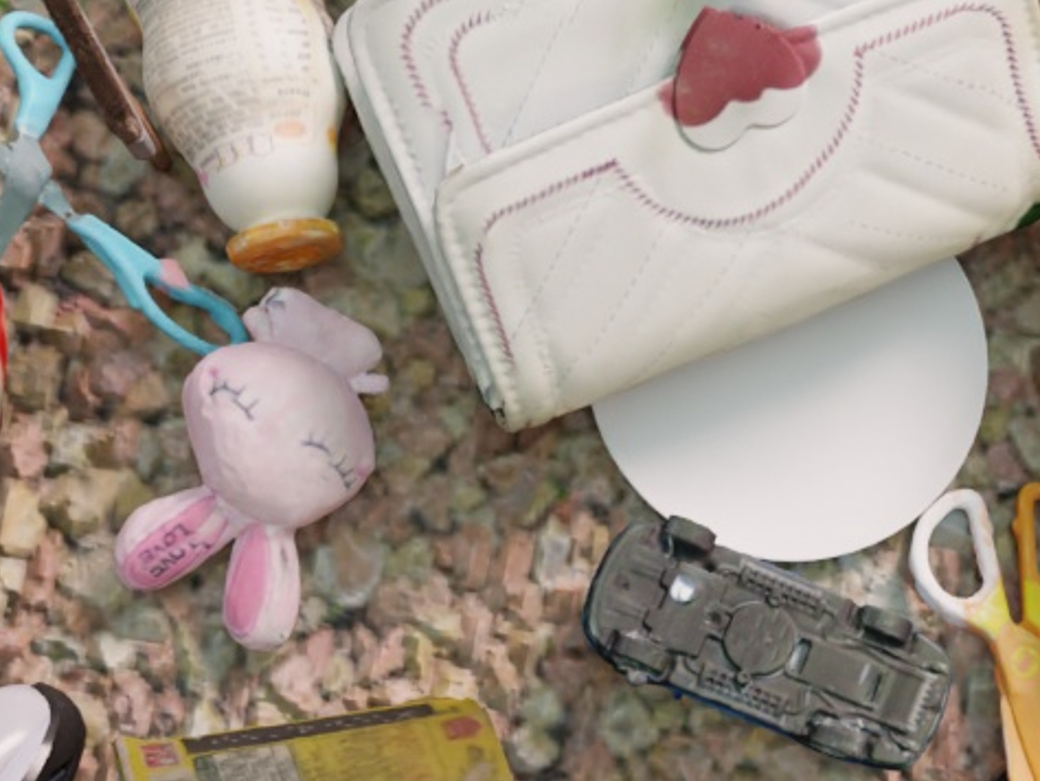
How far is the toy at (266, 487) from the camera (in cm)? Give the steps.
Opposite edges: (298, 289), (151, 591)
Physical size ≈ 10.6 cm
Apparent size = √((298 - 151)² + (591 - 289)²) = 336 px
Focal length ≈ 2010 px
Distance from the camera = focal length × physical size / apparent size = 2010 × 10.6 / 336 = 63.4 cm
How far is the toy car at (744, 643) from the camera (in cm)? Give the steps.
Opposite edges: (595, 571), (940, 725)
Physical size ≈ 12.2 cm
Apparent size = √((940 - 595)² + (725 - 571)²) = 378 px
Distance from the camera = focal length × physical size / apparent size = 2010 × 12.2 / 378 = 64.9 cm
